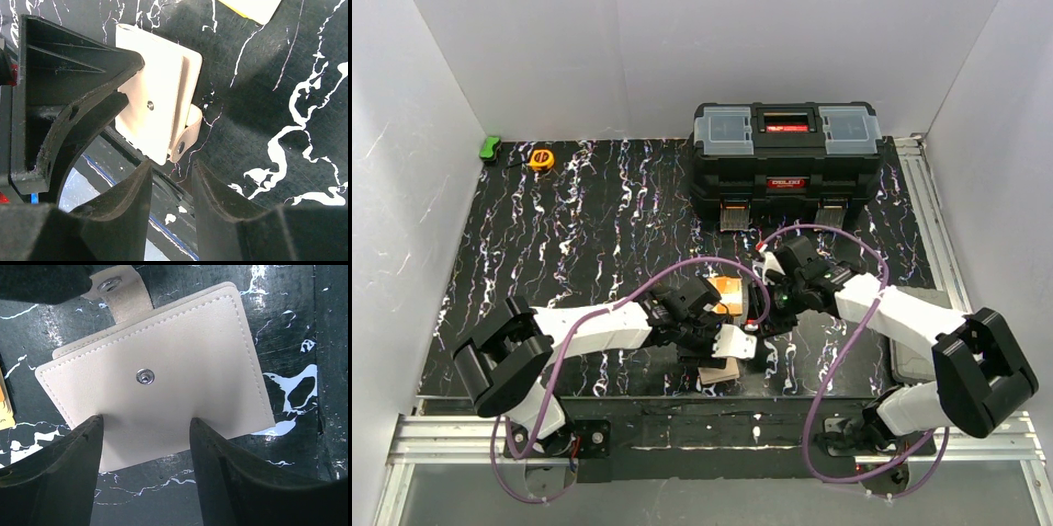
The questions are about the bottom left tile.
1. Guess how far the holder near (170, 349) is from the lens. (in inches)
Roughly 5.1 inches.
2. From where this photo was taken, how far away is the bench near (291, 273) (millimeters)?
Roughly 132 millimeters.
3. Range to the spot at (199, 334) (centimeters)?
Roughly 12.7 centimeters.
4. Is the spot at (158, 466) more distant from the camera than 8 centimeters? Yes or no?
Yes.
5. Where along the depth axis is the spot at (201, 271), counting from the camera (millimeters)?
Roughly 134 millimeters.
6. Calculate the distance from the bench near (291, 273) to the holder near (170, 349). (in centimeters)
Roughly 6.7 centimeters.
